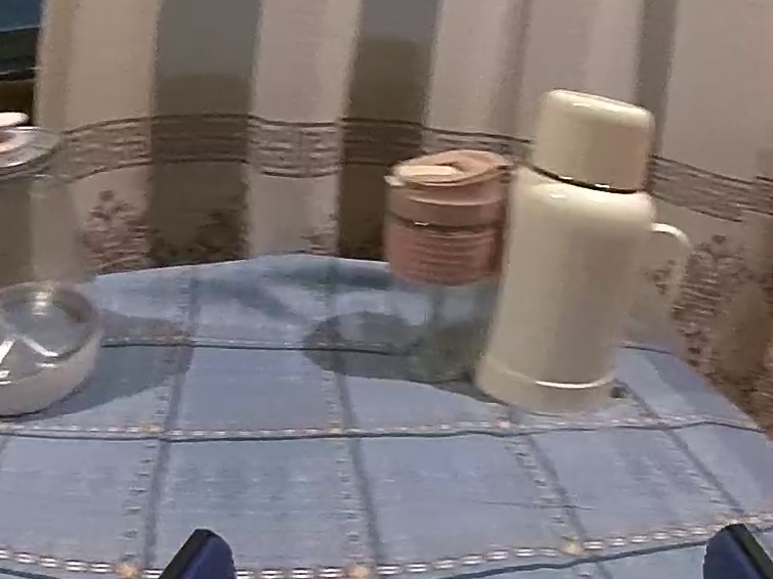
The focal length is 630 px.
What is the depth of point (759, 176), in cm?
76.7
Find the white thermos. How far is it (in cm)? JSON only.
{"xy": [571, 255], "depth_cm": 45.0}
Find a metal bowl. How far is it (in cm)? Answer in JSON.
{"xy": [20, 349], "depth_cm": 39.4}
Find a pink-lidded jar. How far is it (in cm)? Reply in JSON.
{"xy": [444, 224], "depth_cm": 44.6}
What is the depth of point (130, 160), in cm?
53.8
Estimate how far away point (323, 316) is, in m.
0.56
